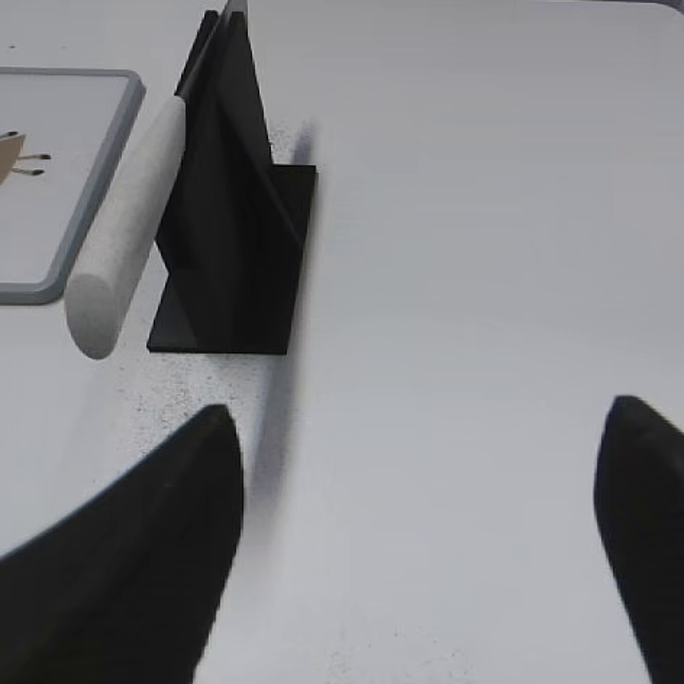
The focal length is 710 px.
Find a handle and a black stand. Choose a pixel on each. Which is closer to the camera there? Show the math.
Handle: pixel (105, 277), depth: about 25.4 cm
Black stand: pixel (231, 238), depth: about 38.7 cm
Depths: 25.4 < 38.7
Answer: handle
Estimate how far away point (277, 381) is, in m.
0.399
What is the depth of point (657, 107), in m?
0.557
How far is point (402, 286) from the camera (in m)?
0.443
